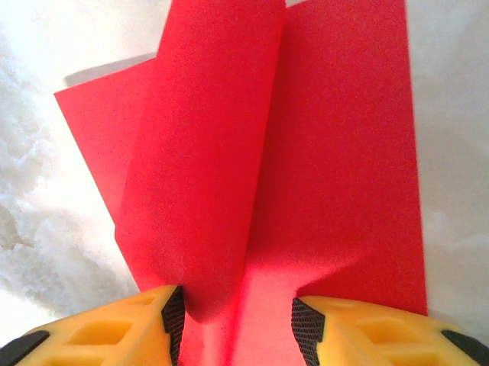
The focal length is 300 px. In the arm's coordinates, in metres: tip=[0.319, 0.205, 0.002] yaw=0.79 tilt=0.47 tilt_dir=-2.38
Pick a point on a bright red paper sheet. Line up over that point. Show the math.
Bright red paper sheet: pixel (250, 152)
Where the gripper would land: (246, 299)
Offset right in the image ≈ 0.002 m
Offset up in the image ≈ 0.049 m
Image right, in the arm's axes = (cos(yaw), sin(yaw)) = (cos(0.79), sin(0.79)) = (0.704, 0.710)
Image up, in the arm's axes = (-sin(yaw), cos(yaw)) = (-0.710, 0.704)
Move = offset right × image right + offset up × image up = 0.002 × (0.704, 0.710) + 0.049 × (-0.710, 0.704) = (-0.033, 0.036) m
Target = tip + move = (0.319, 0.205) + (-0.033, 0.036) = (0.286, 0.241) m
Length of the move = √((-0.033)² + 0.036²) = 0.049 m
Lined up before moving (within 0.02 m)? 0.049 ≥ 0.02, so no
